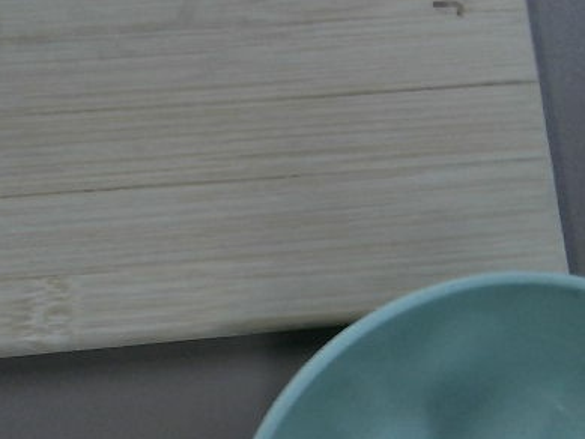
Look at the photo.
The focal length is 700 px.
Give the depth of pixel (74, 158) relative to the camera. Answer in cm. 19.1 cm.
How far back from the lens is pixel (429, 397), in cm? 19.7 cm.
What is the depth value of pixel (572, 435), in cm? 20.1 cm.
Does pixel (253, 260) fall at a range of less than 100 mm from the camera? No.
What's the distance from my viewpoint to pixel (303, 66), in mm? 206 mm.
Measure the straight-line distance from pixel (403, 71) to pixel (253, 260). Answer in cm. 7.1 cm.
